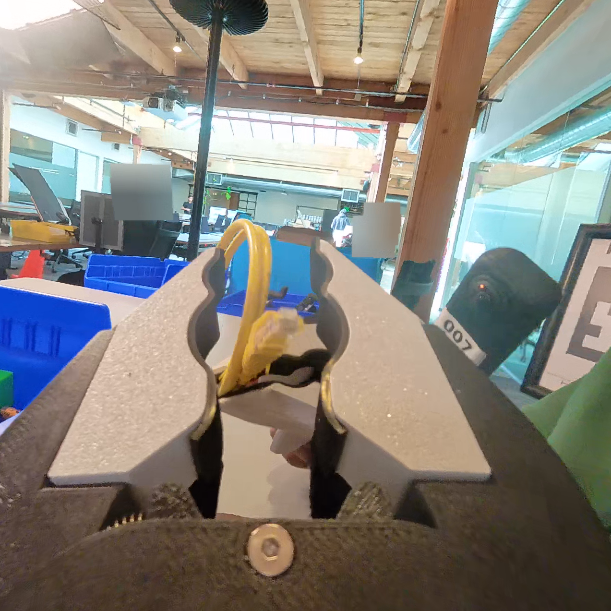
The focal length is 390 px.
[INFO] closer one (the spot at pixel (540,403), the spot at pixel (87,434)): the spot at pixel (87,434)
[INFO] direct distance the spot at pixel (87,434)–the spot at pixel (417,220): 71 inches
[INFO] sensor-to-spot at pixel (52,345) distance: 12 inches
